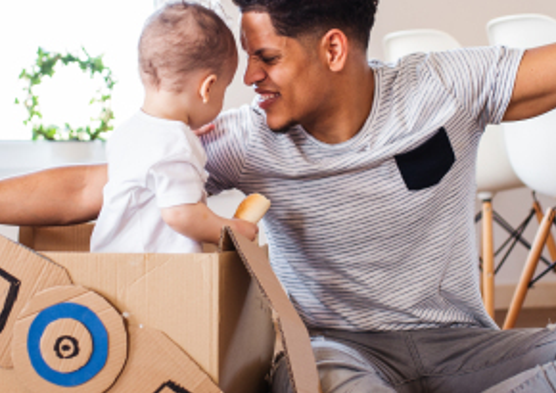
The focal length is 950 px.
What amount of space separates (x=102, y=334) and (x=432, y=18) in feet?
8.31

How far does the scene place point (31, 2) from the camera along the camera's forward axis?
314 cm

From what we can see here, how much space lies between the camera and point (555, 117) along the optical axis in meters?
2.42

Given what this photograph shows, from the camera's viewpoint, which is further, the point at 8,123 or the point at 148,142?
the point at 8,123

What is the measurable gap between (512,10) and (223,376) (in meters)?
2.69

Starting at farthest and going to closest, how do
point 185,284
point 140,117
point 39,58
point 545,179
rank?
point 39,58
point 545,179
point 140,117
point 185,284

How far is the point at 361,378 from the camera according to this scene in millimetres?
1232

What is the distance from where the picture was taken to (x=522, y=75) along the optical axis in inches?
57.3

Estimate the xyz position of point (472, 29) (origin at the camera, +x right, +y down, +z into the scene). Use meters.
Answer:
(0.70, -0.60, 3.44)

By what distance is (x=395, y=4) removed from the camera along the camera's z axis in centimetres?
335

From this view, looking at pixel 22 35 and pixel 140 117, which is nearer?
pixel 140 117

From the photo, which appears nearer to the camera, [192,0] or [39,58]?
[192,0]

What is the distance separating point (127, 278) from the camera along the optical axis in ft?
3.76

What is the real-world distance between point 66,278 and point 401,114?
0.60 metres

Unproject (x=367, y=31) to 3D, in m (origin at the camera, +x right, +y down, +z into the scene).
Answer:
(0.14, -0.26, 1.52)

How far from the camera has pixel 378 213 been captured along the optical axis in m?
1.43

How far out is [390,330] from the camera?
1.45 metres

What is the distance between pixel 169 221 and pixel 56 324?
241 mm

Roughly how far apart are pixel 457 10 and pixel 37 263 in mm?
2584

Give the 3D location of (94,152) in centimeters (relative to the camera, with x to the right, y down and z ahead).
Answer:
(-61, -15, 313)

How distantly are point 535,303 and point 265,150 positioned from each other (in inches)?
89.5

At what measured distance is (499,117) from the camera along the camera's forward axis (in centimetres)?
150

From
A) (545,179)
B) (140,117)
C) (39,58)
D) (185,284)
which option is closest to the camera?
(185,284)
